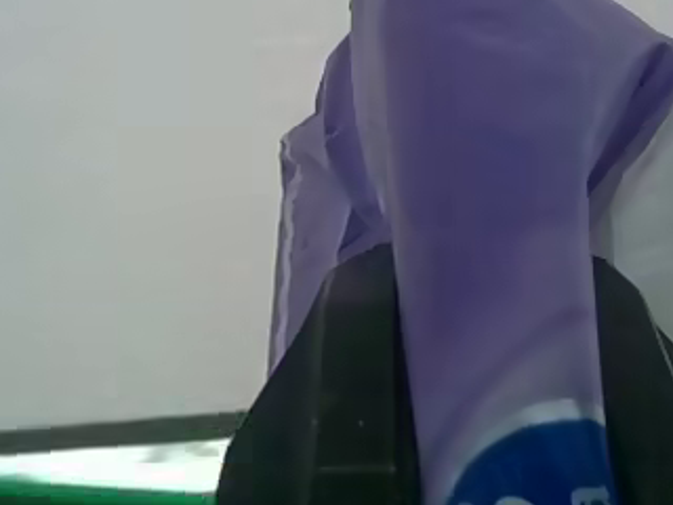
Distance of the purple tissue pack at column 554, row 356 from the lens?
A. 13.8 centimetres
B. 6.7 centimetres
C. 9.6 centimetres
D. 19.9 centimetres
B
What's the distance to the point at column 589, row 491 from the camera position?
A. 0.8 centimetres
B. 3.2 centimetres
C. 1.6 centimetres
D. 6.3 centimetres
D
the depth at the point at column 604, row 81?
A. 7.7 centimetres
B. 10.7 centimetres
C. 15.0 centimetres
B
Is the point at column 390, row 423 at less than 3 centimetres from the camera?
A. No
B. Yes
A
